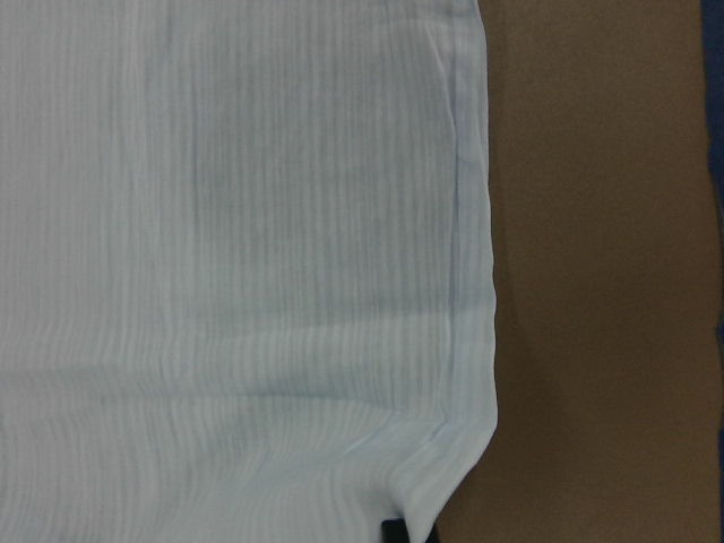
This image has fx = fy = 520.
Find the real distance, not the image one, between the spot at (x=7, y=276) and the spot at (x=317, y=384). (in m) 0.163
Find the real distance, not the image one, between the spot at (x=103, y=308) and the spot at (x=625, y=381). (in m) 0.232
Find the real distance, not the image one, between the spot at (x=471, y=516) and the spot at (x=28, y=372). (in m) 0.215
